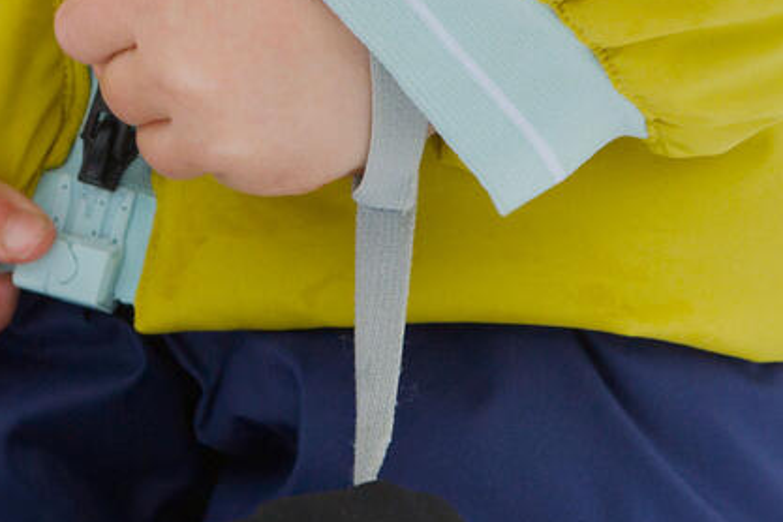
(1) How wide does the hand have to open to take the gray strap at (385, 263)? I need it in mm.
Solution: About 11 mm
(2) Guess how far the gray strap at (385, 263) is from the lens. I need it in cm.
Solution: About 57.9 cm
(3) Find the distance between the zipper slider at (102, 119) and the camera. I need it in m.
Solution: About 0.642 m
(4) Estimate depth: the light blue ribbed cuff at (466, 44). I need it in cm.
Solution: About 55.7 cm
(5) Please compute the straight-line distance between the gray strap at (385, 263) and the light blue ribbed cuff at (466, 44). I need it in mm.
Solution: About 55 mm
